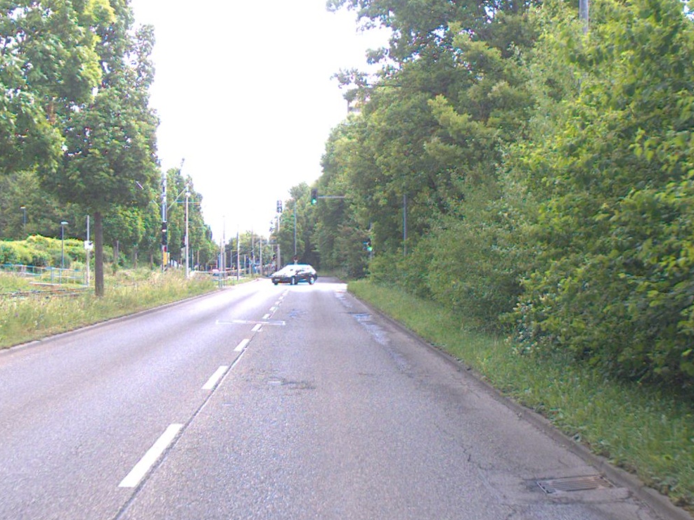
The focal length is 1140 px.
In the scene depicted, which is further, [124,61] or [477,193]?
[124,61]

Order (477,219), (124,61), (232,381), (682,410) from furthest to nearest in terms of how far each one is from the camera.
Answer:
1. (124,61)
2. (477,219)
3. (232,381)
4. (682,410)

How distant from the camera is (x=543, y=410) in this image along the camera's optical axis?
11.4 m

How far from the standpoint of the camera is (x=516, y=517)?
7020 millimetres

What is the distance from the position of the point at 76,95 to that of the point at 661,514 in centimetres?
1687

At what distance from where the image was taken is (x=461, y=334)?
20.7m

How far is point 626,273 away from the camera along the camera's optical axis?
8.81 metres

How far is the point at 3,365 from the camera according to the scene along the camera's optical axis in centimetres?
1657

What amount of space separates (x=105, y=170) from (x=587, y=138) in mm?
23077

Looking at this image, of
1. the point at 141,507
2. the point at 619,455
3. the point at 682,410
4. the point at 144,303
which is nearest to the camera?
the point at 141,507

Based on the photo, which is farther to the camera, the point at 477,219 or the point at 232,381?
the point at 477,219

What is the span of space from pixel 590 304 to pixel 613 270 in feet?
5.40

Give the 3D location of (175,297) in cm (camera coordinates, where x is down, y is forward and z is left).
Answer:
(143, 4524, 684)

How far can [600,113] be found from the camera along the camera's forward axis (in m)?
12.9

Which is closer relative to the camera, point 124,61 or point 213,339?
point 213,339

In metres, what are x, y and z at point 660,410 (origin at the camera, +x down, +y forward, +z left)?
(1.18, 9.39, -2.59)

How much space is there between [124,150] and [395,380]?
1908 centimetres

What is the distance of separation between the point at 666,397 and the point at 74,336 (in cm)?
1523

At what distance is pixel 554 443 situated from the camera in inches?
391

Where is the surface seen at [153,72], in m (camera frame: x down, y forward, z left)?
(-5.50, 34.94, 5.95)

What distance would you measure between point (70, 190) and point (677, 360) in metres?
27.8

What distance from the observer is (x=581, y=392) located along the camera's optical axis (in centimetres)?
1062

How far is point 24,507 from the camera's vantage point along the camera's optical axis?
7130mm
